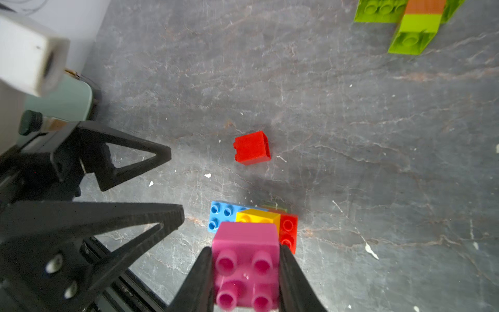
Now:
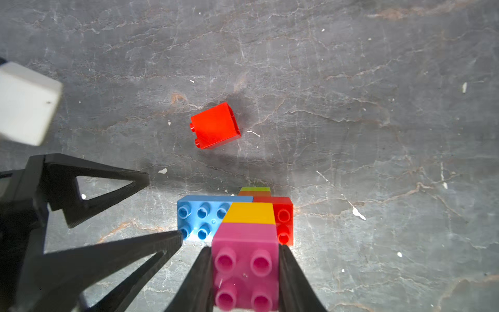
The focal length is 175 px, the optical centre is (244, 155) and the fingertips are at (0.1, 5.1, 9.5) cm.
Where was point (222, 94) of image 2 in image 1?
[261, 125]
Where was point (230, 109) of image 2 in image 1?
[265, 136]
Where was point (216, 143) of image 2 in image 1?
[249, 160]
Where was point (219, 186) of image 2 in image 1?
[247, 196]
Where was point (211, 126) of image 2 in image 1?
[248, 147]
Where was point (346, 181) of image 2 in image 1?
[360, 216]
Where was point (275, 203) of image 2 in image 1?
[283, 214]
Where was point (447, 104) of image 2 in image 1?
[477, 161]
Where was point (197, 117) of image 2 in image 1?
[239, 138]
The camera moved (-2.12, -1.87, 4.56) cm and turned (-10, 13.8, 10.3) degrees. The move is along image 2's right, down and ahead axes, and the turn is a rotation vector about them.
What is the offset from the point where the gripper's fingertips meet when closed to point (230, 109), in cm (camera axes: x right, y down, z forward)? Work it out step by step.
In image 1: (265, 136)
Lens distortion: small
Corrected for the turn = (265, 136) rotated by (10, -13.8, -10.3) degrees = (216, 104)
Disparity in x = 216 − 230 = -14 px
Pixels from centre = 216 − 244 = -28 px
Depth = (focal length × move right − pixels from centre × move ahead) ÷ disparity = (175 × (-2.12) − (-28) × 4.56) ÷ (-14) = (-371 − (-127.68)) ÷ (-14) = -243.32 ÷ (-14) = 17.4 cm
Right of the camera ≈ -1.4 cm
Down from the camera ≈ -4.3 cm
From the fingertips = (right, down, depth) − fingertips = (-1.4, -4.3, 17.4) − (0.1, 5.1, 9.5) = (-1.5, -9.4, 7.9) cm
Between the fingers? no
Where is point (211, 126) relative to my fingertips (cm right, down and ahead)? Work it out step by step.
In image 1: (248, 147)
Lens distortion: small, but non-square pixels can throw off triangulation
Depth by eye ≈ 16.9 cm
Right of the camera ≈ -3.2 cm
Down from the camera ≈ -2.6 cm
From the fingertips = (right, down, depth) − fingertips = (-3.2, -2.6, 16.9) − (0.1, 5.1, 9.5) = (-3.3, -7.7, 7.4) cm
Between the fingers? no
